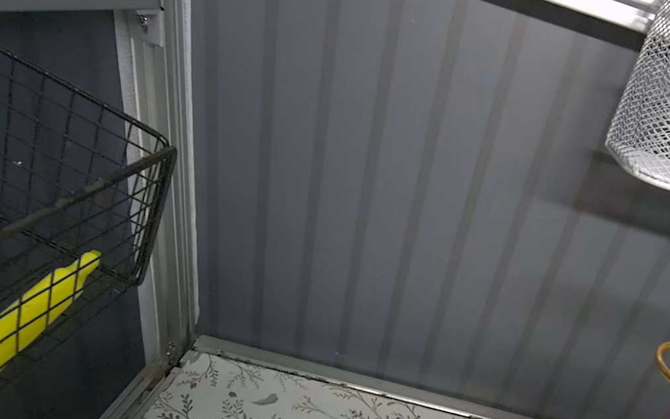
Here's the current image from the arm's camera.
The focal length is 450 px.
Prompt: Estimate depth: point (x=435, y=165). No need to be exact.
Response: 47 centimetres

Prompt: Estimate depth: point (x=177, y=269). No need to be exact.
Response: 60 centimetres

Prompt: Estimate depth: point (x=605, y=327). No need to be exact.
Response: 47 centimetres

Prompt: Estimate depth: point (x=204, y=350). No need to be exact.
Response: 62 centimetres

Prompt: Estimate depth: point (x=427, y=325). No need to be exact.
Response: 55 centimetres

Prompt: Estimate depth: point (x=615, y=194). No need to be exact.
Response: 42 centimetres

